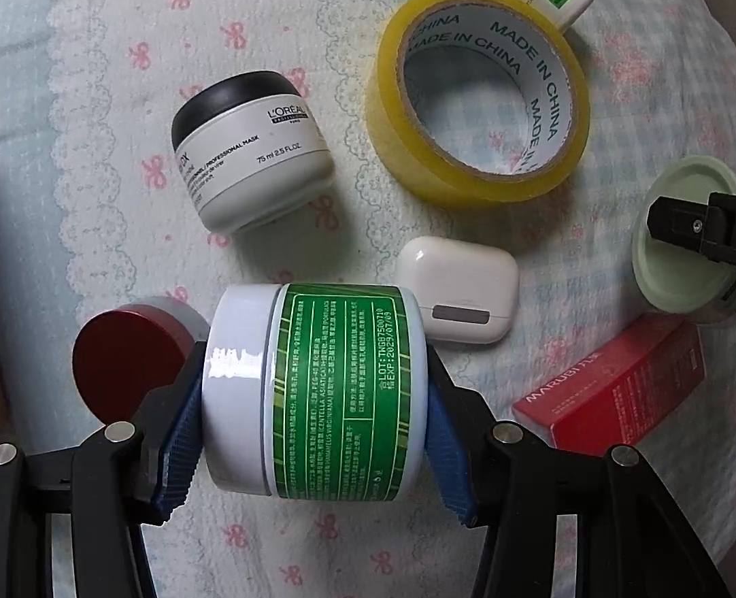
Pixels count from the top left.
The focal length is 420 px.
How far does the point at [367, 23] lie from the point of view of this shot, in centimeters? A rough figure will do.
17 cm
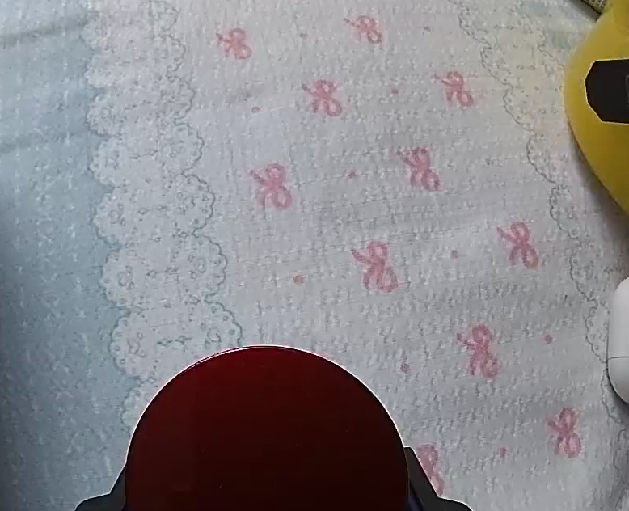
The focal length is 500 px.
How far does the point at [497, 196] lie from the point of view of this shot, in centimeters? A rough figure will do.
16 cm
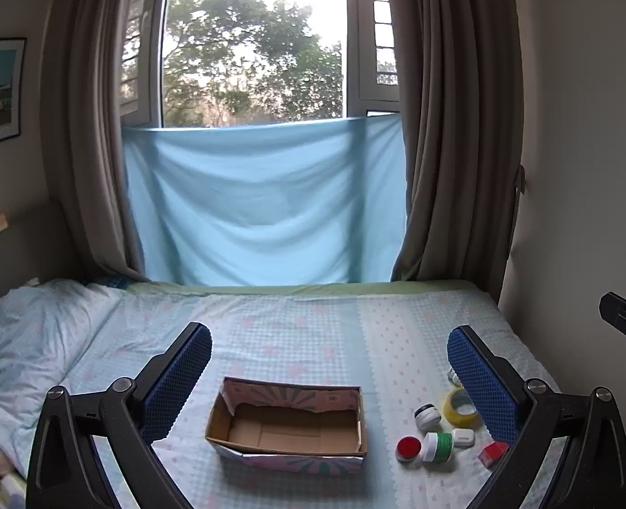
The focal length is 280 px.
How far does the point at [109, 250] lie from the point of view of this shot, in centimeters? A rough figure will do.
100 cm
